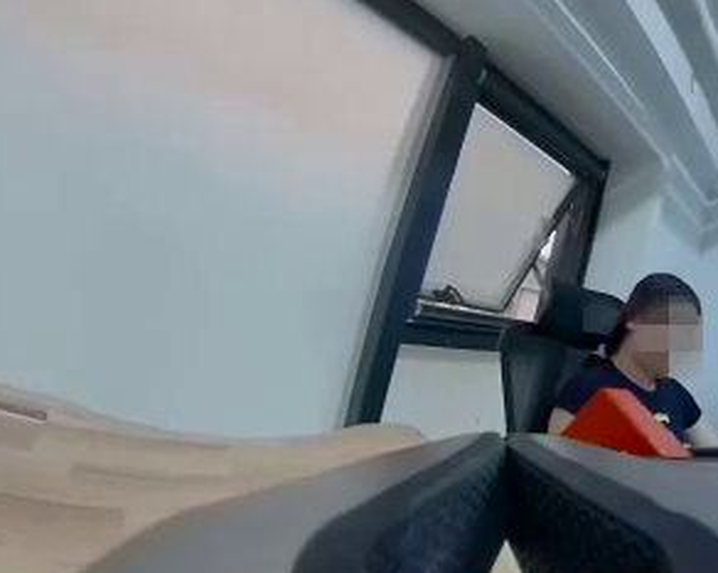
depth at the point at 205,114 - 31.9 inches
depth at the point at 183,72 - 30.3 inches
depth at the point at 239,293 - 36.4 inches
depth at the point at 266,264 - 37.0 inches
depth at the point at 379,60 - 37.0 inches
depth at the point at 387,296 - 39.5 inches
